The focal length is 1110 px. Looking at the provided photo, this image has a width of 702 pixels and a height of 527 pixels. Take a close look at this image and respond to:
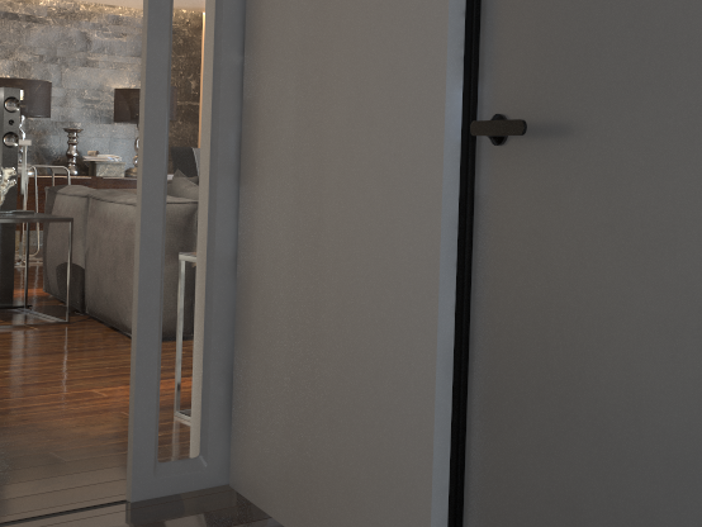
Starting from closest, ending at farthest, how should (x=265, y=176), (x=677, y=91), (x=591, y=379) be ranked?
1. (x=677, y=91)
2. (x=591, y=379)
3. (x=265, y=176)

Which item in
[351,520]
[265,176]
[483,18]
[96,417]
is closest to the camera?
[483,18]

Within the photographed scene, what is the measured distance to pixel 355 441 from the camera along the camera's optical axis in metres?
2.47

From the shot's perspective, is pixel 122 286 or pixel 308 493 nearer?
pixel 308 493

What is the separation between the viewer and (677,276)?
5.33 feet

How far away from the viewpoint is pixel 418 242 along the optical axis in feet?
7.25

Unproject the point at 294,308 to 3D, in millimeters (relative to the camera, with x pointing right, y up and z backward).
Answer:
(-134, -107, -2761)

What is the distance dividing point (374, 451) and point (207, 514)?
27.6 inches

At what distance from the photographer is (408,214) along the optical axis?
88.4 inches

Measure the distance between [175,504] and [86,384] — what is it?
5.41 ft

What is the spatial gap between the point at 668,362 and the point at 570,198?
346mm

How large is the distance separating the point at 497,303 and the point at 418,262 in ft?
0.71

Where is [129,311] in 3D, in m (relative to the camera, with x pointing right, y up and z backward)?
(-1.05, -0.22, -5.54)

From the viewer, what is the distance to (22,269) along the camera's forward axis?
8.97 metres

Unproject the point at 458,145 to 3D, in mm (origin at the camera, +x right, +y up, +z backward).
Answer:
(206, 228, -2130)

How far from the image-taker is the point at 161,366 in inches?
120

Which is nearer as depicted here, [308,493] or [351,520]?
[351,520]

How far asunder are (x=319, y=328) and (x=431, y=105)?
70cm

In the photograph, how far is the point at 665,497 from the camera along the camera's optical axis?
1662 millimetres

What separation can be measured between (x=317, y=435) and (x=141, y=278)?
67 cm

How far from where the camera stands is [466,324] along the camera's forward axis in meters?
2.14

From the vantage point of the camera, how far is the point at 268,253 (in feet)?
9.55

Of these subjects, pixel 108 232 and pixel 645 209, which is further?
pixel 108 232
